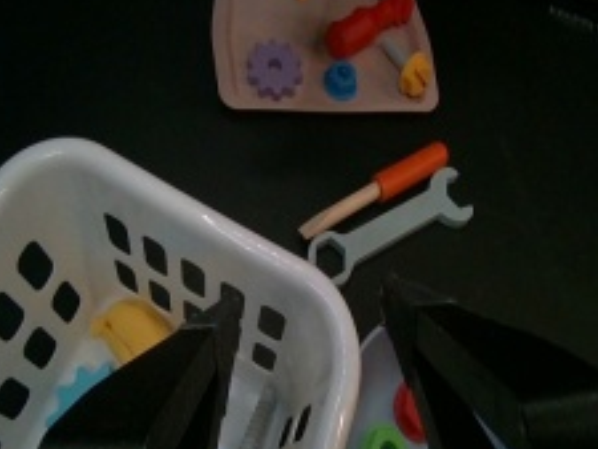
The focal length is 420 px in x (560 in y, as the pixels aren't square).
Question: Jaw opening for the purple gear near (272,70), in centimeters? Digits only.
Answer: 4.9

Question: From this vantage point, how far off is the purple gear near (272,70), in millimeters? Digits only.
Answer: 368

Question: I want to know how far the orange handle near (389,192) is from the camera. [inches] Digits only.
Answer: 13.0

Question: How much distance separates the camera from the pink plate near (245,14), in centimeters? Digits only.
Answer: 39.5

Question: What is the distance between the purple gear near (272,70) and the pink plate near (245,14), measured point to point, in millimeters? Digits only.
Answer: 61

